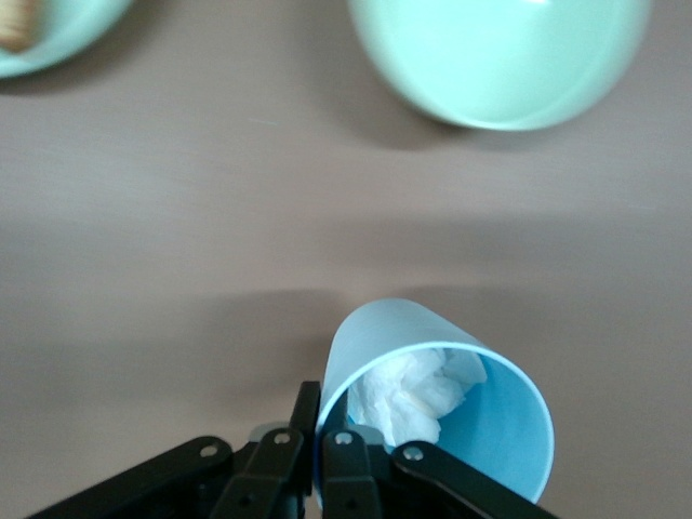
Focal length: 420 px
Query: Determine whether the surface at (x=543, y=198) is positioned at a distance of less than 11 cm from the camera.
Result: No.
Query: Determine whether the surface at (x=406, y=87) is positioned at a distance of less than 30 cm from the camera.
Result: Yes.
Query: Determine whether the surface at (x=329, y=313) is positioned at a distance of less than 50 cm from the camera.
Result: Yes.
